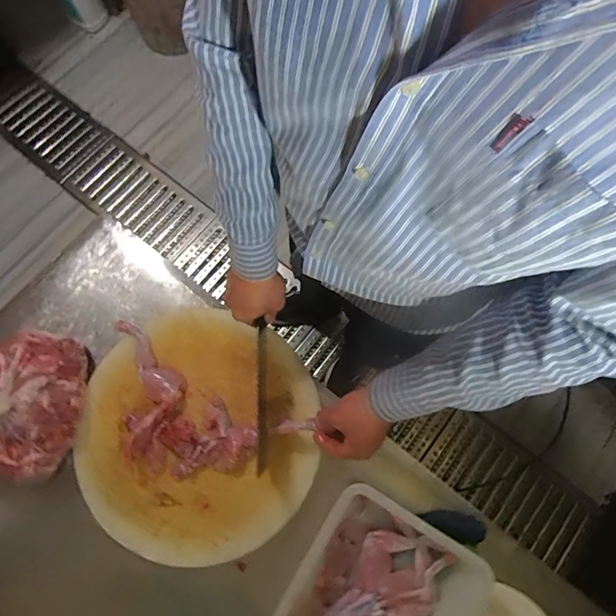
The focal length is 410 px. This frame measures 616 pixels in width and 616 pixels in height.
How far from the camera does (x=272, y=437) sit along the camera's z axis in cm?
64.5

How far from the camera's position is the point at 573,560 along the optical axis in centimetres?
132.4

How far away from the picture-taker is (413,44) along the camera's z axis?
217mm

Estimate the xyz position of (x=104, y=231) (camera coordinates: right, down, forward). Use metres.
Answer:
(-0.371, -0.140, 0.748)

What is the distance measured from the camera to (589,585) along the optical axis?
133.6 centimetres

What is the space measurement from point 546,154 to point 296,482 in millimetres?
570

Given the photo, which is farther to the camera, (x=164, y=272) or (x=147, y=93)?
(x=147, y=93)

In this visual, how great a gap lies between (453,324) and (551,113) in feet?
1.381

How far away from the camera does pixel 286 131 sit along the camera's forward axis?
0.363 m

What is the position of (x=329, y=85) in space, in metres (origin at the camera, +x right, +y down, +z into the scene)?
(0.015, -0.149, 0.274)

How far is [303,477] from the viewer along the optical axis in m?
0.638

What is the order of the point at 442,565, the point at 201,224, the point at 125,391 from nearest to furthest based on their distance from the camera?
the point at 442,565, the point at 125,391, the point at 201,224

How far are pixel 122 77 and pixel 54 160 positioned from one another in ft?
1.508

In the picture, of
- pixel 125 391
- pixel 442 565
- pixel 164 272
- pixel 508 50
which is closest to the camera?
pixel 508 50

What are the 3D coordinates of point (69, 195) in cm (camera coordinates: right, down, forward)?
(-90.6, -42.7, 155.9)

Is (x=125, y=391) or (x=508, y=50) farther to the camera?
(x=125, y=391)

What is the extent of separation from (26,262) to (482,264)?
66.24 inches

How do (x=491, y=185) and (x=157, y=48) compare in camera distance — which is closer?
(x=491, y=185)

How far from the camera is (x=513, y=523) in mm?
1355

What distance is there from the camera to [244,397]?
2.198 ft

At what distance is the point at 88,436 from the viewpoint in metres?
0.631

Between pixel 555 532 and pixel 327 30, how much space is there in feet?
5.385

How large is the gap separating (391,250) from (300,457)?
411 mm
